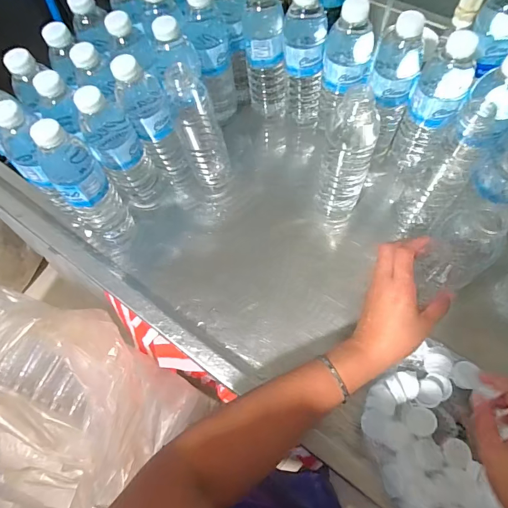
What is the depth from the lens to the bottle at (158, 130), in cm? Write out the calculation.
Edges: (111, 61), (195, 199)
Physical size parallel to the image plane: about 22.8 cm
Size in the image = sqrt((195 - 111)^2 + (199 - 61)^2) = 162 px
Focal length: about 380 px
Distance from the camera = focal length * physical size / size in the image = 380 * 22.8 / 162 = 53.5 cm
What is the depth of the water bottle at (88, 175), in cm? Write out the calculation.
Edges: (37, 121), (126, 243)
Physical size parallel to the image plane: about 20.3 cm
Size in the image = sqrt((126 - 37)^2 + (243 - 121)^2) = 151 px
Distance from the camera = focal length * physical size / size in the image = 380 * 20.3 / 151 = 51.1 cm
